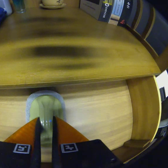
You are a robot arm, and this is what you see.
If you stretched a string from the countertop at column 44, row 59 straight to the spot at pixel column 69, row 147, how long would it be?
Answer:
11 centimetres.
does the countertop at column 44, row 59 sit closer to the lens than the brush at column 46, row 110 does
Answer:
Yes.
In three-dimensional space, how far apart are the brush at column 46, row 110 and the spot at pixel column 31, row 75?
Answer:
7 centimetres.
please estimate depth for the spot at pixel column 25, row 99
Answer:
18 centimetres.
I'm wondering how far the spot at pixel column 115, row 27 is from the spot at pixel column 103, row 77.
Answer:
21 centimetres.
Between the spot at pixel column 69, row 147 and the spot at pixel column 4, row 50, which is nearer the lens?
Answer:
The spot at pixel column 69, row 147.
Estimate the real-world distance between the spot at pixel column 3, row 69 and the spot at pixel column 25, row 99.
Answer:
12 centimetres.
